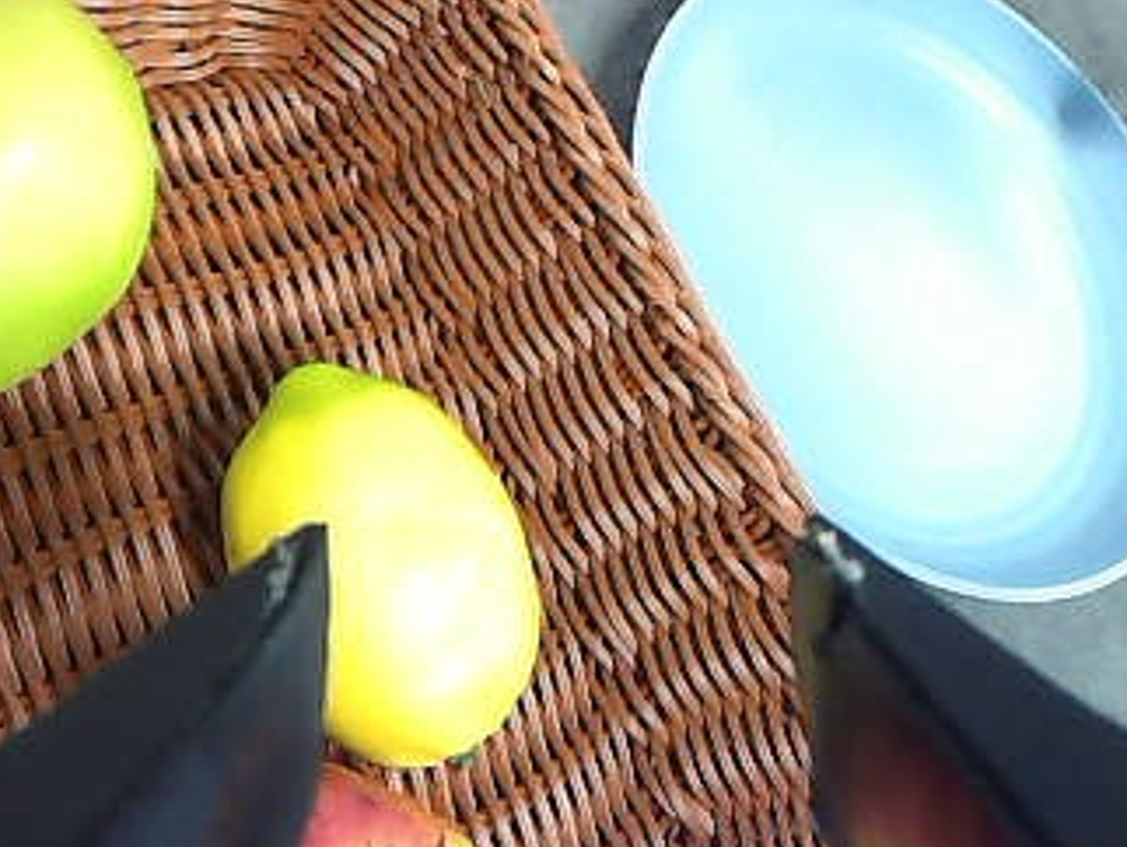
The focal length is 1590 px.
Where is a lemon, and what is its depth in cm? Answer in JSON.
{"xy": [435, 593], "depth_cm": 29.4}
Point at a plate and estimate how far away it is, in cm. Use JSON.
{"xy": [925, 225], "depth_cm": 49.0}
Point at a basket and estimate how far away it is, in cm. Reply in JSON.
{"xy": [404, 197], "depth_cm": 38.5}
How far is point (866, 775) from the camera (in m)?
0.111
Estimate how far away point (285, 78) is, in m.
0.394
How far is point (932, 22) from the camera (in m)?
0.510
